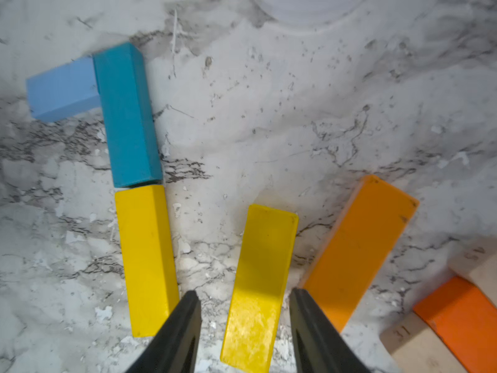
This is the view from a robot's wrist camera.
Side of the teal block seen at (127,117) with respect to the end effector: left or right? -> left
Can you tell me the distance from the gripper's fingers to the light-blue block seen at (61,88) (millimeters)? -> 184 mm
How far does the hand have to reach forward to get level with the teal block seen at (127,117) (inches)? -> 3.3 in
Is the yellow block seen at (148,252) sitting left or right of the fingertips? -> left
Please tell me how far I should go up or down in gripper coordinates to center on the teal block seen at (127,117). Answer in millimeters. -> up 63 mm
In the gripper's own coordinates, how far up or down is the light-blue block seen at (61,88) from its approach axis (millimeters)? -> up 79 mm
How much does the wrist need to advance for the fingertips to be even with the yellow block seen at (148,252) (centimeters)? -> 4.2 cm
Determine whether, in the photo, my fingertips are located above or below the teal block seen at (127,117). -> below
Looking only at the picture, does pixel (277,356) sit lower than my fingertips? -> yes
